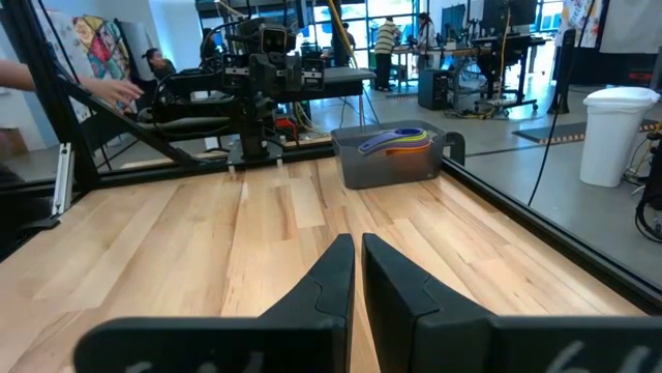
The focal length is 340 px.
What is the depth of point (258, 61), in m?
0.565
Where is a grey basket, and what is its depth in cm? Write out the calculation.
Pixel: (378, 170)
Endpoints: (337, 160), (443, 147)
Span in pixels = √((443 − 337)² + (160 − 147)²) = 107 px
Physical span ≈ 19.5 cm
Depth = focal length × physical span ÷ span in pixels = 340 × 19.5 ÷ 107 = 62.0 cm
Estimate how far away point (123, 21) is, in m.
4.995
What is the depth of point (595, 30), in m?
5.117
